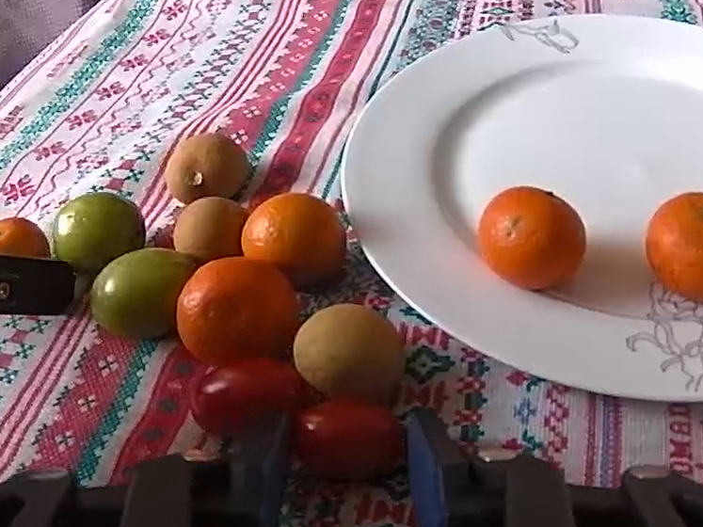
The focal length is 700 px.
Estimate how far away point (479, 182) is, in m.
0.237
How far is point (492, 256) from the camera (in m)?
0.191
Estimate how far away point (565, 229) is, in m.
0.183
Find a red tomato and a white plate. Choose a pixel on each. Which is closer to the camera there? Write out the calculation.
Red tomato: pixel (351, 440), depth ≈ 15.8 cm
White plate: pixel (617, 113), depth ≈ 25.6 cm
Compare the depths: 15.8 < 25.6
Closer: red tomato
